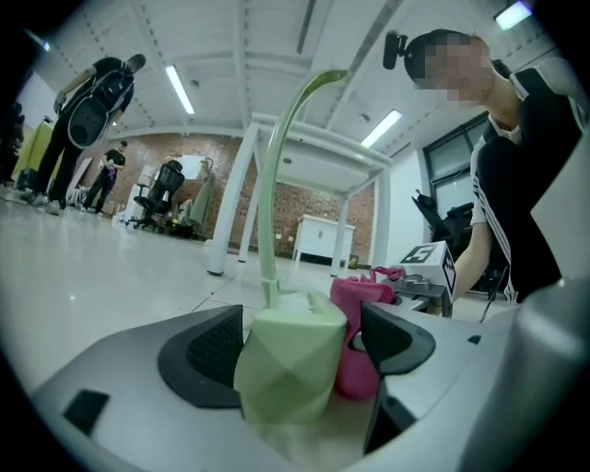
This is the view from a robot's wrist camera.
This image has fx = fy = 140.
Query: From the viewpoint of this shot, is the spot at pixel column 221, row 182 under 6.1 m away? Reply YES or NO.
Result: YES.
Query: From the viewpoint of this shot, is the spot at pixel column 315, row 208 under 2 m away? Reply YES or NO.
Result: NO.
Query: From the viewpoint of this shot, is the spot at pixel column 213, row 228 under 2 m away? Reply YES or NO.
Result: NO.
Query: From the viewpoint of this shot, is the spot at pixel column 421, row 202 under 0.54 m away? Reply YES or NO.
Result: NO.
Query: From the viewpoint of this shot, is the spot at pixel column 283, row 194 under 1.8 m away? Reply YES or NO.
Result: NO.
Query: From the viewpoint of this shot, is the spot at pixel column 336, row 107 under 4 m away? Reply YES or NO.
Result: YES.
